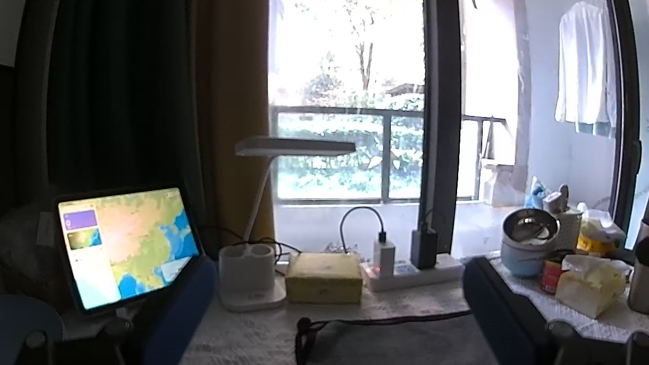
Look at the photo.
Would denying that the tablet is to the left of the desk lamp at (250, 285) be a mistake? yes
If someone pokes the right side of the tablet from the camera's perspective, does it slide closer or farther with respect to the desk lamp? farther
